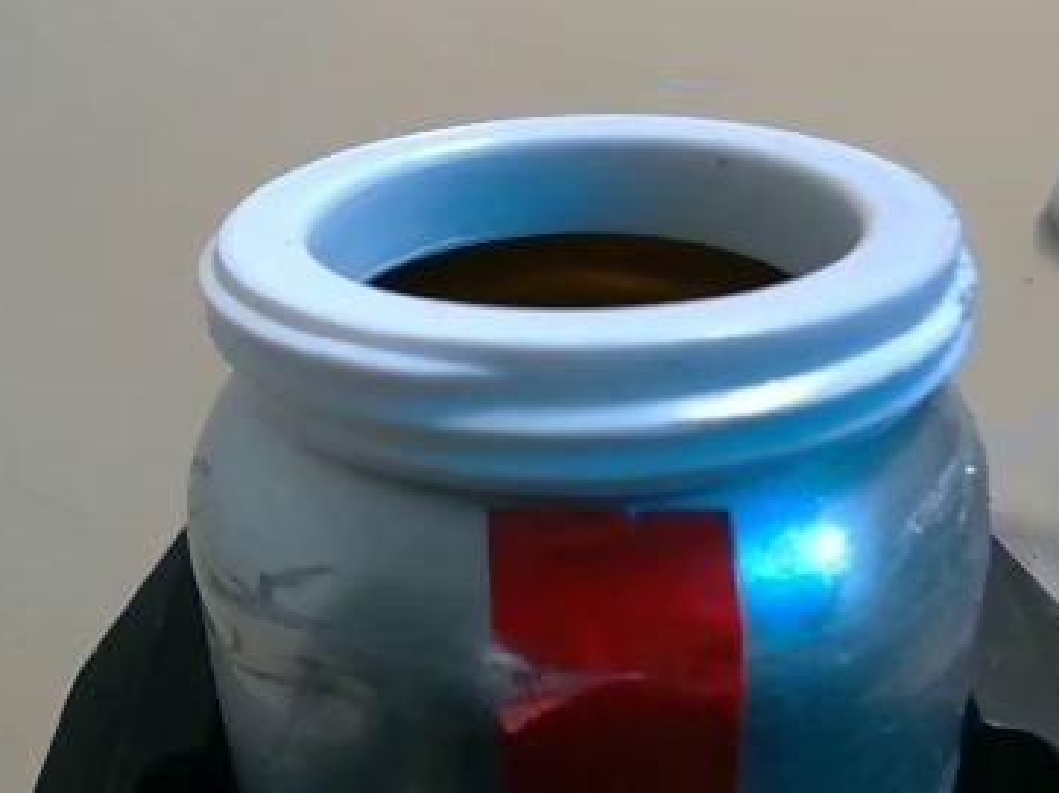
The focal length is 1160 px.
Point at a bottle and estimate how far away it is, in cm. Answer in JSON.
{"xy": [592, 507], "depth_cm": 7.0}
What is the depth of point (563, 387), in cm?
6.6
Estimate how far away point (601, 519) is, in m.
0.07
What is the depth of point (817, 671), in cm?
6.9
